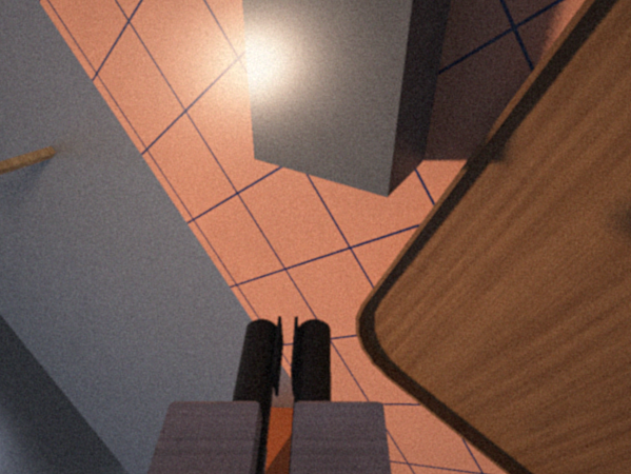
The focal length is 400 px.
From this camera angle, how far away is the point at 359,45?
0.119m

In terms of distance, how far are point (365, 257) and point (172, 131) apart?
5.52 inches

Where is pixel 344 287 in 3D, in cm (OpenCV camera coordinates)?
(1.7, 2.8, 22.9)

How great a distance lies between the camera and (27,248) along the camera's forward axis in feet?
7.894

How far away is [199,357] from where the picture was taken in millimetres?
1867

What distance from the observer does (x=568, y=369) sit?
174mm

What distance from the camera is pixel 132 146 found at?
135.1 cm

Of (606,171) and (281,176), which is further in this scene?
(281,176)

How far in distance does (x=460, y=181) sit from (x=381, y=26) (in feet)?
0.236

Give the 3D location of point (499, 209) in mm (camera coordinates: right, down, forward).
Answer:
(73, -11, 156)

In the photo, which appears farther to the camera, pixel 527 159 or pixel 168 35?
pixel 168 35

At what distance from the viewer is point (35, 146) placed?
1.731 m

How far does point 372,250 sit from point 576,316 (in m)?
0.093

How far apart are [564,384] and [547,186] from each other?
97 millimetres

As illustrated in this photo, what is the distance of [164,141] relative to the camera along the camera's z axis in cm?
25.3

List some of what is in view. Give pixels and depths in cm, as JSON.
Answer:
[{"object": "block", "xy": [344, 54], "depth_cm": 12.2}]

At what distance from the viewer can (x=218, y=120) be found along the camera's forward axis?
21.9 centimetres
